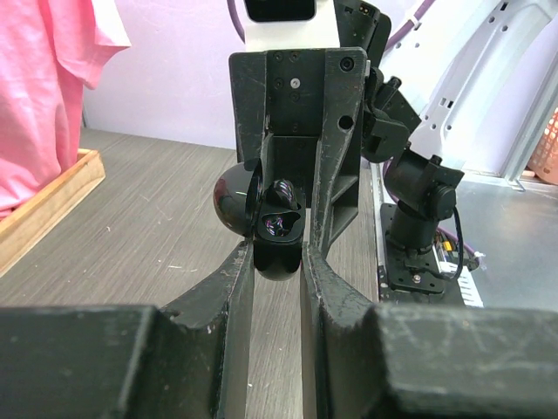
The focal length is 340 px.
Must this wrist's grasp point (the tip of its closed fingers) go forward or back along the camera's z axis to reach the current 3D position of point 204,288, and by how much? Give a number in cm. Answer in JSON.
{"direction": "back", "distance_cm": 5.7}

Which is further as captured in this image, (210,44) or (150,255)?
(210,44)

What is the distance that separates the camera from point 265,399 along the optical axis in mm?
315

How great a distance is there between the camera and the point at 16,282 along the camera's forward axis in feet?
1.338

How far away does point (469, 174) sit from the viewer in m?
0.732

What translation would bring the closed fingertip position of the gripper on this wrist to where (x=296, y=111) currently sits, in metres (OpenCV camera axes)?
(0.012, -0.077, 0.057)

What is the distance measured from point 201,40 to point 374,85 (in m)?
0.527

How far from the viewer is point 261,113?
0.192 m

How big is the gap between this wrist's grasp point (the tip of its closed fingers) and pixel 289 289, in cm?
29.3

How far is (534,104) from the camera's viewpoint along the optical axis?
0.657 meters

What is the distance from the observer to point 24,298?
39.0cm

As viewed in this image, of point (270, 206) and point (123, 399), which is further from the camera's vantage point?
point (270, 206)

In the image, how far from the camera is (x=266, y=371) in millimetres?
338

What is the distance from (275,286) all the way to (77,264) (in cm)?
25.8

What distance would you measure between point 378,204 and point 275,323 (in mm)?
322

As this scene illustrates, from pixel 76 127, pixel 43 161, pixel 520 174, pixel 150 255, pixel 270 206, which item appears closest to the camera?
pixel 270 206

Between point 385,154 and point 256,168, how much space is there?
20.9 cm

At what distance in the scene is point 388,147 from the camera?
31.4 cm

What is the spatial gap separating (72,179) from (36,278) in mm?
177

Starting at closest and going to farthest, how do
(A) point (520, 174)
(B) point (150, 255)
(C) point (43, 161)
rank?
(B) point (150, 255) < (C) point (43, 161) < (A) point (520, 174)

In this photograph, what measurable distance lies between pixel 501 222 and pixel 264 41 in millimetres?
567

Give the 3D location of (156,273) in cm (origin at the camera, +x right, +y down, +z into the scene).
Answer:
(-15.7, 8.0, 43.7)

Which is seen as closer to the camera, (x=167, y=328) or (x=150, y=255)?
(x=167, y=328)

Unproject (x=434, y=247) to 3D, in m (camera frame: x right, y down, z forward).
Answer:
(0.235, 0.055, 0.515)

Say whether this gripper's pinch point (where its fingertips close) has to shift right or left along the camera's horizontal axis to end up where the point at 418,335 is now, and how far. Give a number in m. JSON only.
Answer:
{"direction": "right", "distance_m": 0.016}

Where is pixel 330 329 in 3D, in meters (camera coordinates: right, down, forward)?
(0.009, 0.021, 0.060)

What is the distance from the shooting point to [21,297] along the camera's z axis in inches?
15.38
